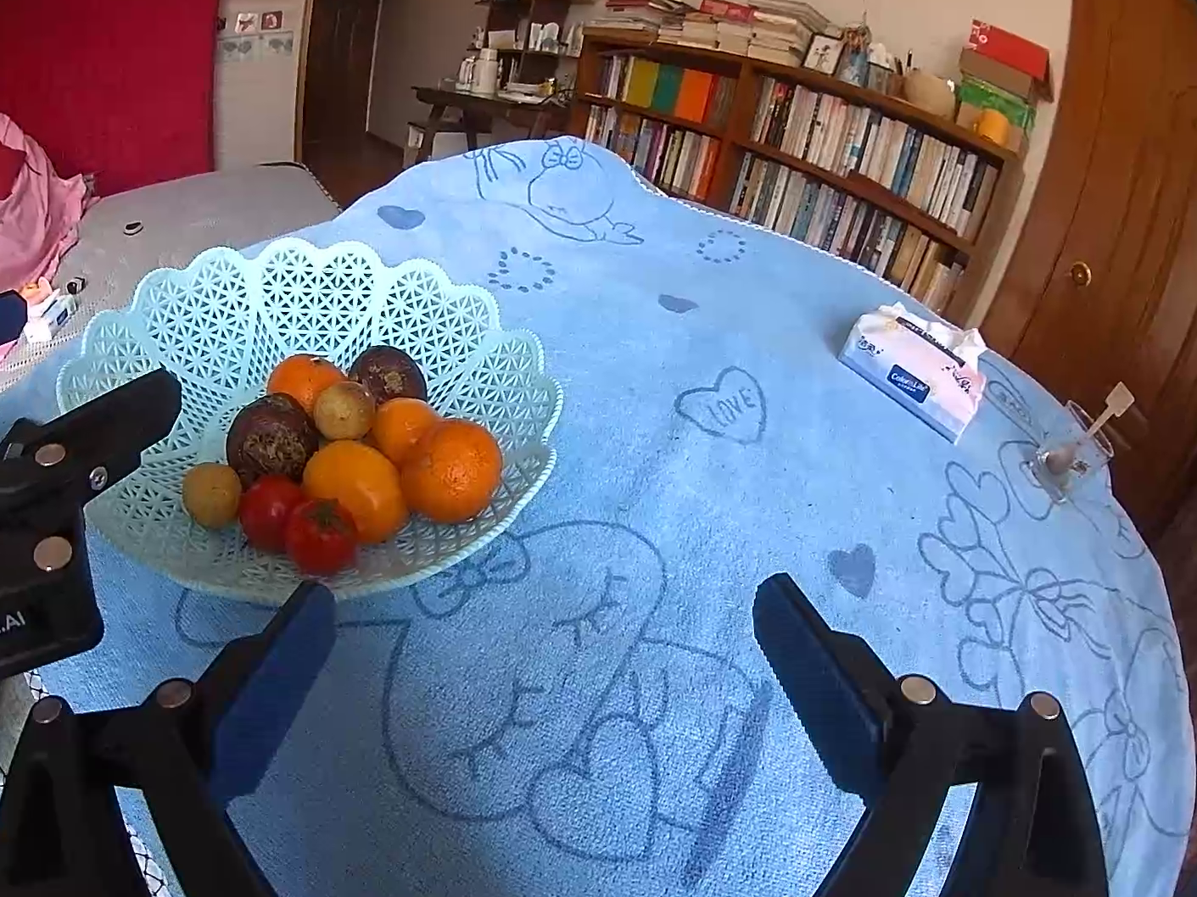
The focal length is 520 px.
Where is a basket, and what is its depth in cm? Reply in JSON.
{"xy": [221, 319], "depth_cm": 23.4}
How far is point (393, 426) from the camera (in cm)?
20.5
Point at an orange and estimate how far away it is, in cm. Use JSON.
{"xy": [453, 468], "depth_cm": 18.0}
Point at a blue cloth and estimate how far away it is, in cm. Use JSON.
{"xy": [542, 740], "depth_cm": 15.0}
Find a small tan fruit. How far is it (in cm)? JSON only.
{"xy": [344, 411], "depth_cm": 19.5}
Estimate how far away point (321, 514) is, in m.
0.16
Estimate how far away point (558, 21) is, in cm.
197.2
